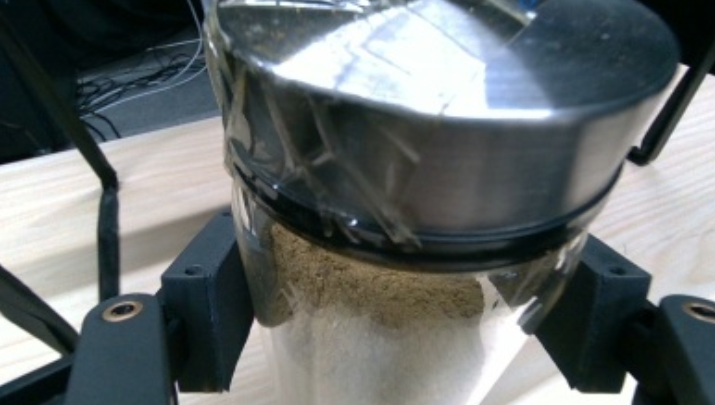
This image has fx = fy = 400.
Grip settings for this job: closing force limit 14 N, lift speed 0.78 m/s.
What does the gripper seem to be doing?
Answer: Grasping a container
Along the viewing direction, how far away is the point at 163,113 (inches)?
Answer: about 61.0 inches
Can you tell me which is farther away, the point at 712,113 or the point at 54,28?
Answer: the point at 54,28
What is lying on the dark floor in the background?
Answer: Some cables
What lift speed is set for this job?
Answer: The lift speed is set to 0.78 m/s.
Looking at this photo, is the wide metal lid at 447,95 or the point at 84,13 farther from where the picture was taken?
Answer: the point at 84,13
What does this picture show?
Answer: A clear container with a shiny metal lid and brown powder inside stands between dark gripper fingers over a pale wooden surface.
